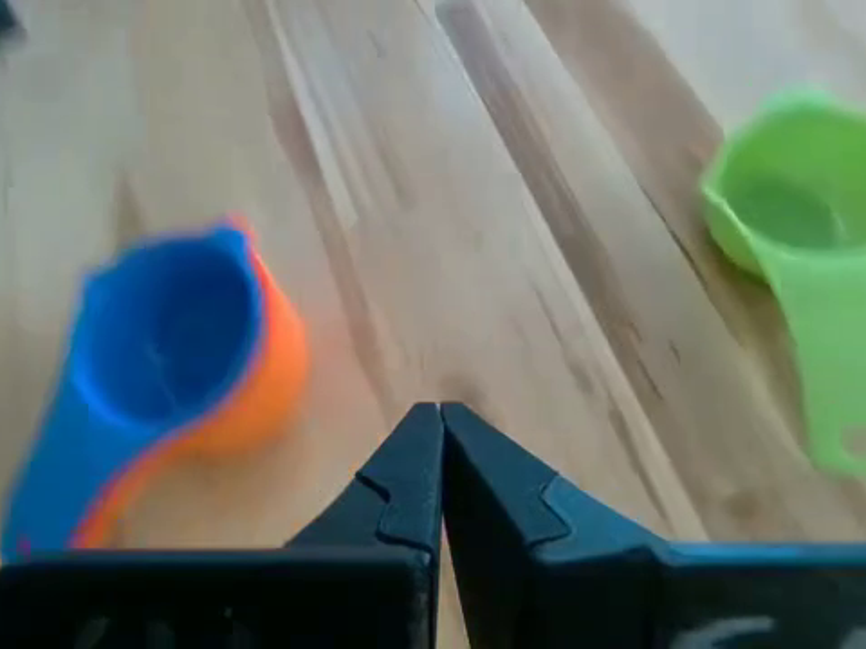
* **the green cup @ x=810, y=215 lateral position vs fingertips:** 16.0 centimeters to the right
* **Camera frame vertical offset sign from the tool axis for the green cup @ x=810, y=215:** up
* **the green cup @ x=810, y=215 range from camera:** 23.7 centimeters
